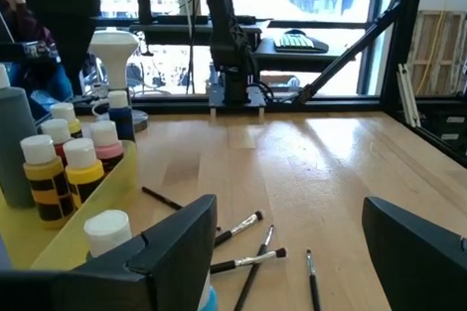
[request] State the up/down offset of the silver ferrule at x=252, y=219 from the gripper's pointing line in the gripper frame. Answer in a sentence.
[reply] The silver ferrule at x=252, y=219 is 5.6 in down.
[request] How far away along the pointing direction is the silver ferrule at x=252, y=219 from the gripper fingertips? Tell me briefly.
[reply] Estimated 8.9 in.
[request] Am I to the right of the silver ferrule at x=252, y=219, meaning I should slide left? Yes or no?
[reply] Yes.
